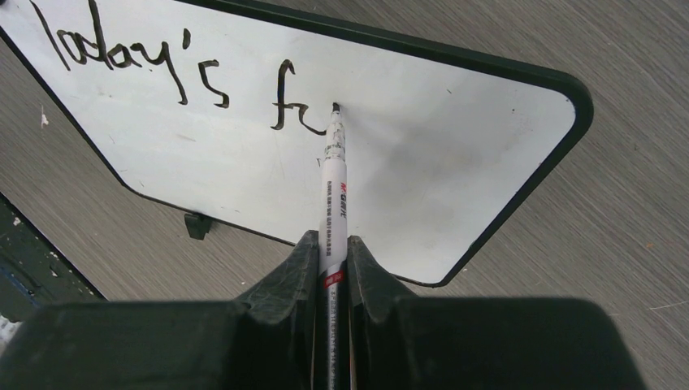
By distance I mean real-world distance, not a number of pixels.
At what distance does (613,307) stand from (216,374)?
0.371m

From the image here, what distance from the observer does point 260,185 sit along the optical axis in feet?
0.795

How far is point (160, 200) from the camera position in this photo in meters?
0.319

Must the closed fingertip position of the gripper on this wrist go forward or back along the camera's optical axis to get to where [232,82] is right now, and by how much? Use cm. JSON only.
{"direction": "forward", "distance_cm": 2.2}

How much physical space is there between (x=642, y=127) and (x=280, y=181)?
0.955ft

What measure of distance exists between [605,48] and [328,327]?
32.0 cm

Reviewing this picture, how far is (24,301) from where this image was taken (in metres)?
0.390

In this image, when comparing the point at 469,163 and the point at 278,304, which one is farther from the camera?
the point at 469,163

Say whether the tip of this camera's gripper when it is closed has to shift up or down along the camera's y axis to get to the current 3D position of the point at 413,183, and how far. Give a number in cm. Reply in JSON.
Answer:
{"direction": "up", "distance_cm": 2.7}

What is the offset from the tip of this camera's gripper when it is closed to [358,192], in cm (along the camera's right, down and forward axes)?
(1.4, -2.2, 6.4)

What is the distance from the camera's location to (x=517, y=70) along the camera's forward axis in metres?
0.125

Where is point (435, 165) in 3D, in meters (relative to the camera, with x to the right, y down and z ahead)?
(0.047, -0.017, 0.175)

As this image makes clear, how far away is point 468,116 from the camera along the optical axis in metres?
0.146

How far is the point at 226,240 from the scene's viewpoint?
34.8 centimetres

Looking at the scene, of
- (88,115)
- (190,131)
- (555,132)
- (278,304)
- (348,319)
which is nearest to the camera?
(278,304)

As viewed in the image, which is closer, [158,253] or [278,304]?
[278,304]

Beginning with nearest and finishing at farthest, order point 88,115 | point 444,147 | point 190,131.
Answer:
point 444,147 → point 190,131 → point 88,115

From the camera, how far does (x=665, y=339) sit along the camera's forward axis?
0.296m

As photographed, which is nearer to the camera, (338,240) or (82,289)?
(338,240)

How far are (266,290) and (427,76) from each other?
101 millimetres

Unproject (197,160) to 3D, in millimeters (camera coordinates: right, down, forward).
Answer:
(-99, -27, 241)

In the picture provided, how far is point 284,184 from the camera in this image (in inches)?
9.10

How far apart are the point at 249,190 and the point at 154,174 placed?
88mm

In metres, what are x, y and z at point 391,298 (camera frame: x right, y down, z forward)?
(0.012, 0.023, 0.081)

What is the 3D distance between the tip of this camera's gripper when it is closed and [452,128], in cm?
7.2

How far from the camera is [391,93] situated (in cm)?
14.9

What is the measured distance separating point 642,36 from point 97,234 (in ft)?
1.746
